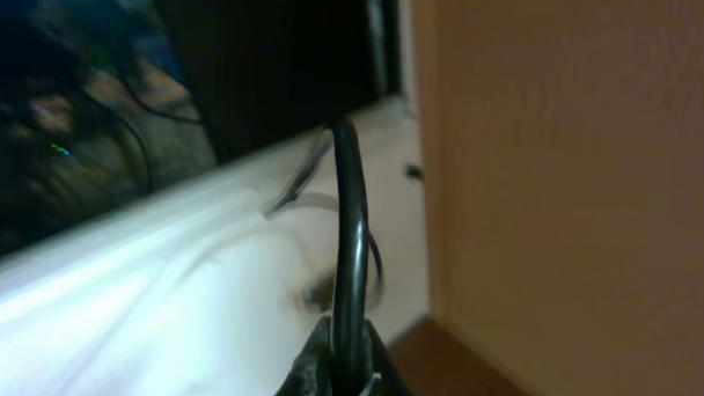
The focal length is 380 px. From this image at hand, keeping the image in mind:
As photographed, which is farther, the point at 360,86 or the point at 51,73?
the point at 360,86

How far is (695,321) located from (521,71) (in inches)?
10.63

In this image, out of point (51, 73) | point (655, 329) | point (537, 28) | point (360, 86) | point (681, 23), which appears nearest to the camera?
point (681, 23)

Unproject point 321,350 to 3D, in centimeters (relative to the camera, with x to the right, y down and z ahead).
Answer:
(-0.6, 3.0, 7.3)

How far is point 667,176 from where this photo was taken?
299mm

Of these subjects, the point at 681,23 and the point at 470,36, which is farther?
the point at 470,36

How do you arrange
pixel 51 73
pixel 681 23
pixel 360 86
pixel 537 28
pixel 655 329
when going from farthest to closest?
1. pixel 360 86
2. pixel 655 329
3. pixel 537 28
4. pixel 51 73
5. pixel 681 23

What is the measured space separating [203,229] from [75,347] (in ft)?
0.47

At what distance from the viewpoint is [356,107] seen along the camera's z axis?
50.0cm

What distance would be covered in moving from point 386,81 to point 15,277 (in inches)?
17.50

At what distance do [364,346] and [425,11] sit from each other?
16.74 inches

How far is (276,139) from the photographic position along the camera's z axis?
1.435ft

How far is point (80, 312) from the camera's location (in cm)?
30.9

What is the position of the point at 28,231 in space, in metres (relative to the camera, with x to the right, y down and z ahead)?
(-0.280, 0.029, 0.319)

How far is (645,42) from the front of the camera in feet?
0.90

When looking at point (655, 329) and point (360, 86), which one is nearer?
point (655, 329)

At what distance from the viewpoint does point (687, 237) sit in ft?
1.01

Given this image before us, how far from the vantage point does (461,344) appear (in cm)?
63.9

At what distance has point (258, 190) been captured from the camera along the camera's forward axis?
1.273 ft

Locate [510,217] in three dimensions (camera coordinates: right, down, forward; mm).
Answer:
(191, 23, 455)

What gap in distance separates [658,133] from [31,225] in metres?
0.52

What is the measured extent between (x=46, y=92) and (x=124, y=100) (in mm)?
55

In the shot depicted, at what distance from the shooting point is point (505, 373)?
0.59 metres
